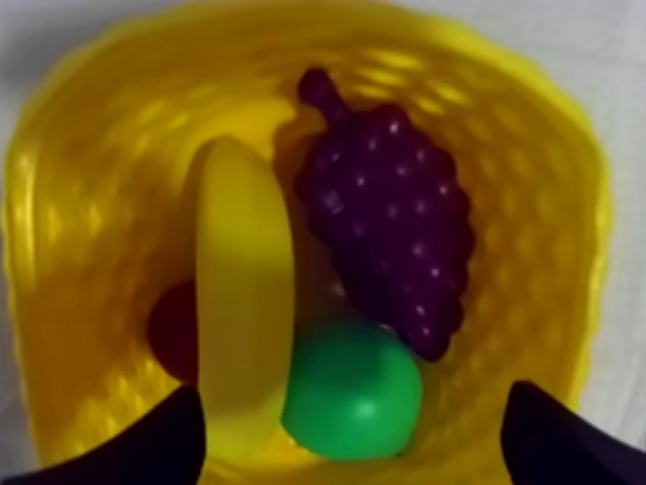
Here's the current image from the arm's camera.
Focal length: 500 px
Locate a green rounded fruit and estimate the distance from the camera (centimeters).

(353, 394), 20.6 centimeters

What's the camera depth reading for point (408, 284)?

Approximately 20.7 centimeters.

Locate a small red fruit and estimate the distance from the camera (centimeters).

(173, 328), 21.7 centimeters

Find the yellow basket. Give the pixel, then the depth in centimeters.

(53, 169), 15.3 centimeters

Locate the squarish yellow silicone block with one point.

Not in frame.

